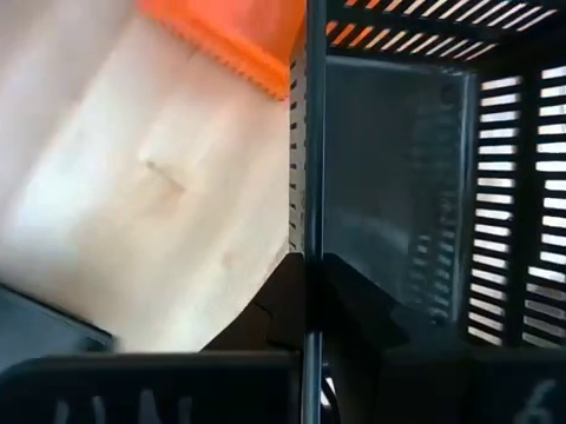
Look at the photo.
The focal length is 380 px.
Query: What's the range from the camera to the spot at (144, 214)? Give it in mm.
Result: ~264 mm
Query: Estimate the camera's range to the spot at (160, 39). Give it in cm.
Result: ~26.2 cm
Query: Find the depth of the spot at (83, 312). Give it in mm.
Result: ~253 mm
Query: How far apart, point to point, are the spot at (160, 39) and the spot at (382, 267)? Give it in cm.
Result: ~21.3 cm
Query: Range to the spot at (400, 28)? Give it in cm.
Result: ~15.0 cm
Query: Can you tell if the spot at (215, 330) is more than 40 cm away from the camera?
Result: nope
